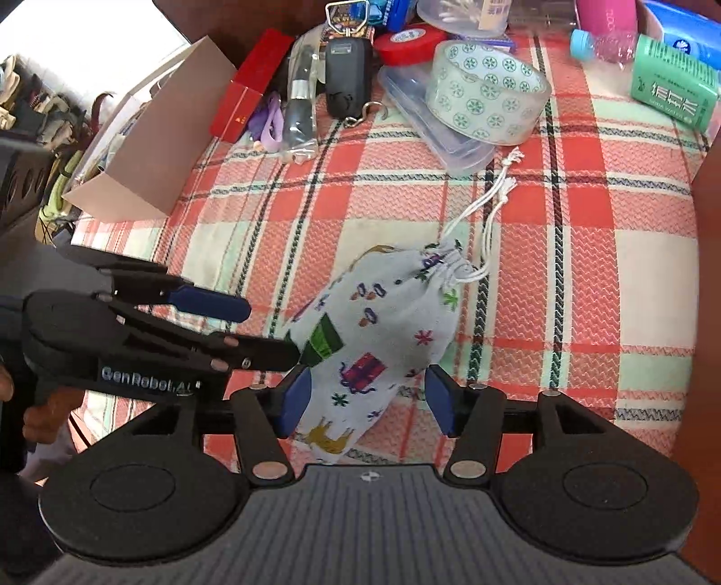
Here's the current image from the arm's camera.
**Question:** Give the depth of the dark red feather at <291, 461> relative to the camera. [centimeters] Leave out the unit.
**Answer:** Not found.

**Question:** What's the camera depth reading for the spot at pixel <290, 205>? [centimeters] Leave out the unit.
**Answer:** 29.7

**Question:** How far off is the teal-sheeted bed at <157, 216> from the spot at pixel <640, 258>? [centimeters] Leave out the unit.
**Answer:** Not found.

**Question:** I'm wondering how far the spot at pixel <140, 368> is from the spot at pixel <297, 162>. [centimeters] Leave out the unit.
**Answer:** 26.4

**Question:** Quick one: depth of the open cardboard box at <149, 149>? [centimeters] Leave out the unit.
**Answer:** 32.9

